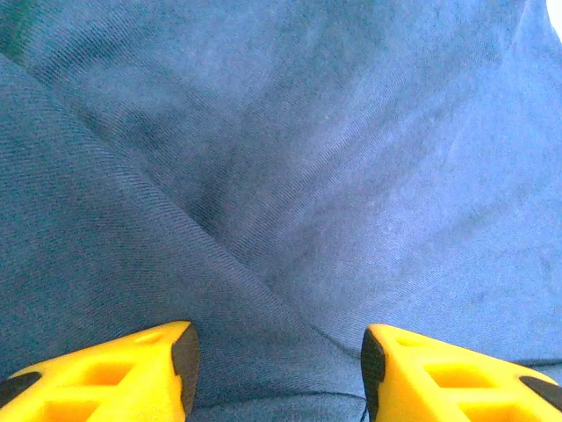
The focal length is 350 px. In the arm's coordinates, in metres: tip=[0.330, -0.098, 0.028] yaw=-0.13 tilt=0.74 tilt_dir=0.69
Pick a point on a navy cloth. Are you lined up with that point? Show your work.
Navy cloth: pixel (287, 175)
Where the gripper would land if it went straight down: (261, 332)
Gap right in the picture ≈ 0.010 m
Gap up in the picture ≈ 0.048 m
Picture right, in the arm's axes = (cos(yaw), sin(yaw)) = (cos(-0.13), sin(-0.13)) = (0.992, -0.130)
Picture up, in the arm's axes = (-sin(yaw), cos(yaw)) = (0.130, 0.992)
Move = gap right · picture right + gap up · picture up = 0.010 · (0.992, -0.130) + 0.048 · (0.130, 0.992) = (0.016, 0.046) m
Goal = tip + move = (0.330, -0.098) + (0.016, 0.046) = (0.346, -0.052) m
Length of the move = √(0.016² + 0.046²) = 0.049 m
Lined up (within 0.02 m)? 0.049 ≥ 0.02, so no
